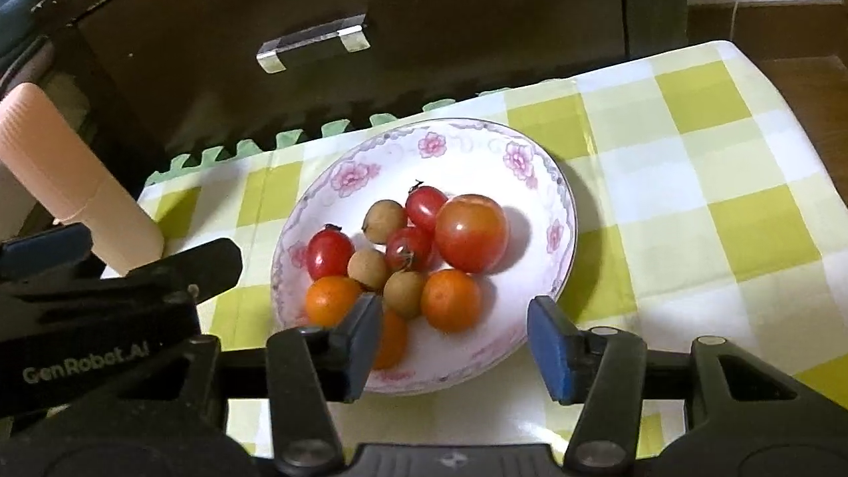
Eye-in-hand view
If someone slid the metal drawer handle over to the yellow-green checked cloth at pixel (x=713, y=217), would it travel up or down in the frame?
down
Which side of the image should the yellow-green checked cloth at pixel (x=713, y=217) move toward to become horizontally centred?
left
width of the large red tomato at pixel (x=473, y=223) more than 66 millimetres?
No
